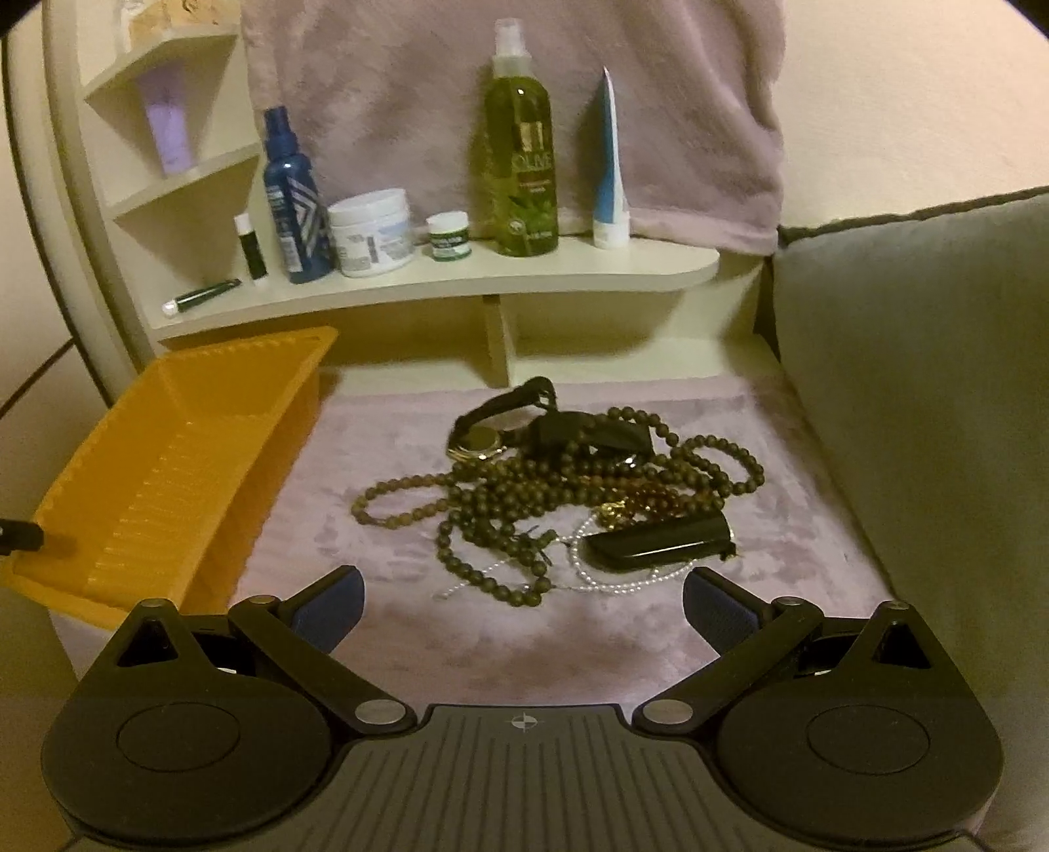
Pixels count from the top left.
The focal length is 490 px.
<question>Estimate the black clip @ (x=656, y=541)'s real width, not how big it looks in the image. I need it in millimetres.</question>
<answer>Probably around 24 mm.</answer>
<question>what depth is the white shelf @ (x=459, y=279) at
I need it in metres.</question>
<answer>Close to 0.326 m.</answer>
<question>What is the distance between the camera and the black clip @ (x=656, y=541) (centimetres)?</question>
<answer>24.7 cm, roughly.</answer>
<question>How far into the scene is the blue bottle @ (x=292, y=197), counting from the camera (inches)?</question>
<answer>12.4 in, roughly.</answer>
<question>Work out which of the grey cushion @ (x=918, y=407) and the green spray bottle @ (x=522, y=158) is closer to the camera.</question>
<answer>The grey cushion, I think.</answer>
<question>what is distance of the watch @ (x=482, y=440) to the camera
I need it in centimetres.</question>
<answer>33.5 cm or so.</answer>
